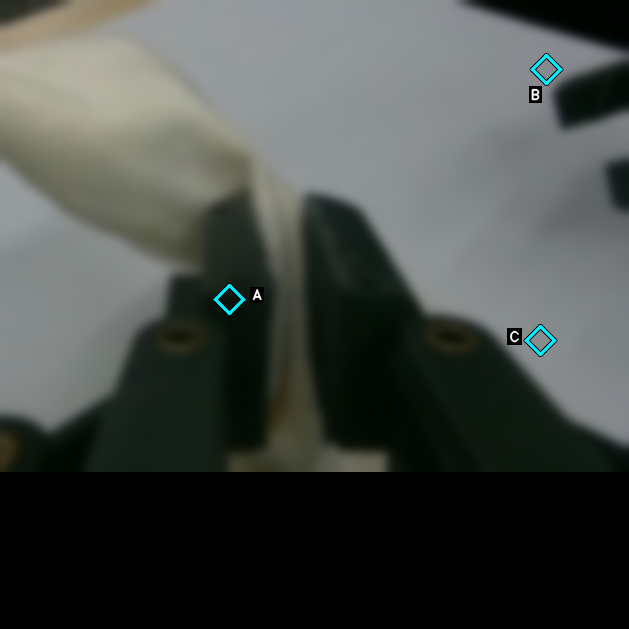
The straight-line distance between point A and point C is 228 mm.
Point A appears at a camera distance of 75 mm.
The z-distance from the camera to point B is 452 mm.
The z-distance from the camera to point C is 273 mm.
